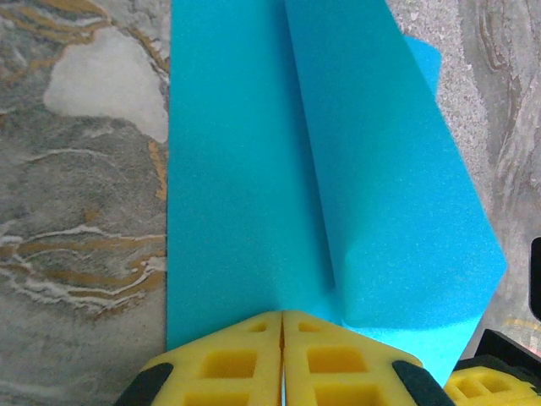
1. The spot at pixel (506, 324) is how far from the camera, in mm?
226 mm
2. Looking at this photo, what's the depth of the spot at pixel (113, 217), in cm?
6.4 cm
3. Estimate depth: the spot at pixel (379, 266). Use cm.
8.8 cm
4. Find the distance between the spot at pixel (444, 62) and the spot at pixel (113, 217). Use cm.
13.2 cm
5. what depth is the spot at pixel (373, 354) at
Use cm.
6.5 cm
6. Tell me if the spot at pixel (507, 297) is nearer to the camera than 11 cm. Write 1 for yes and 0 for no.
0
